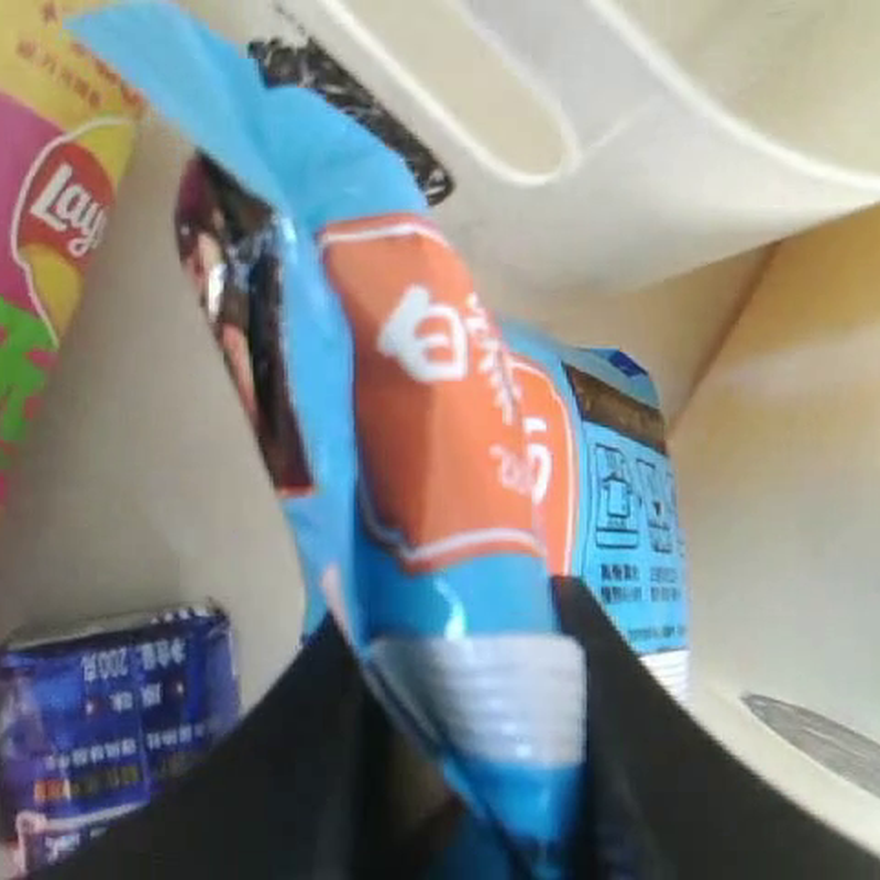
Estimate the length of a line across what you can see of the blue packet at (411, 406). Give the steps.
Actual span: about 2.0 cm
Endpoints: (306, 452), (508, 365)
Apparent span = sqrt((508 - 306)^2 + (452 - 365)^2) = 220 px
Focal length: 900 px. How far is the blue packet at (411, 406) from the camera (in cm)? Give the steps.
Depth = focal length * actual span / apparent span = 900 * 2.0 / 220 = 8.2 cm
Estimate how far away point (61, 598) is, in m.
0.204
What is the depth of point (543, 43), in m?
0.127
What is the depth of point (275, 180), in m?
0.081
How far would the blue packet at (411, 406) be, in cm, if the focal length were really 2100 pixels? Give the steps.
Depth = focal length * actual span / apparent span = 2100 * 2.0 / 220 = 19.1 cm
